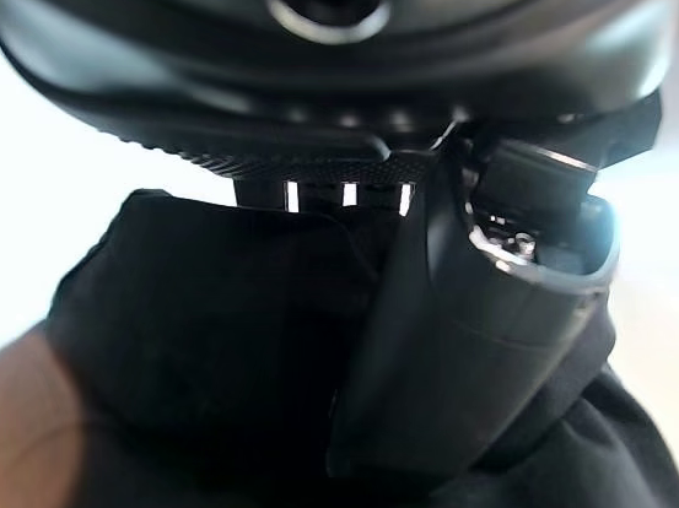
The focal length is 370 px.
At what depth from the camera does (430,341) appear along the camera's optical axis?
0.202 feet

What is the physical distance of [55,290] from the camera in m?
0.103

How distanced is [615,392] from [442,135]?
0.089 meters

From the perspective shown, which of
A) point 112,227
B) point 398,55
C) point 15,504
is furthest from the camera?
point 112,227

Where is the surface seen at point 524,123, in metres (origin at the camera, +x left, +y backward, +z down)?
(-0.030, -0.058, -0.021)

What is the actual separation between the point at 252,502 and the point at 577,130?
92 mm

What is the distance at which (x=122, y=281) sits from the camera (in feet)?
0.318

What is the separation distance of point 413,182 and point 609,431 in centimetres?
8.0

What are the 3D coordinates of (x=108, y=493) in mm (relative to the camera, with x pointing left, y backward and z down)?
(44, -75, 46)

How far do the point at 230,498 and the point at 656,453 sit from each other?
11.0 centimetres

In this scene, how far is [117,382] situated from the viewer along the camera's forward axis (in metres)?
0.087

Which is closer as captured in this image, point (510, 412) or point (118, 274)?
point (510, 412)

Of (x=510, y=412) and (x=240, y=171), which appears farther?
(x=240, y=171)

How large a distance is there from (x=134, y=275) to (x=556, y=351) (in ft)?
0.312

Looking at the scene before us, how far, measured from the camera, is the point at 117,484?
0.076m

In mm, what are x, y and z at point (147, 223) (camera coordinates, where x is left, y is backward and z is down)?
(50, -103, -8)

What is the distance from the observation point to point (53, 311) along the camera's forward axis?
10.1cm

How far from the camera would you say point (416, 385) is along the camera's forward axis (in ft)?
0.216

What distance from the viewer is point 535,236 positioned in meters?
0.061

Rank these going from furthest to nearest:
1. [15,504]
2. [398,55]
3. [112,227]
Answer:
1. [112,227]
2. [15,504]
3. [398,55]

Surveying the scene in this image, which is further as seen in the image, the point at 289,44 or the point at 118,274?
the point at 118,274

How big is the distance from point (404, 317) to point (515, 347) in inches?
0.72

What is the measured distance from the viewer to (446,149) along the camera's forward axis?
0.064 metres
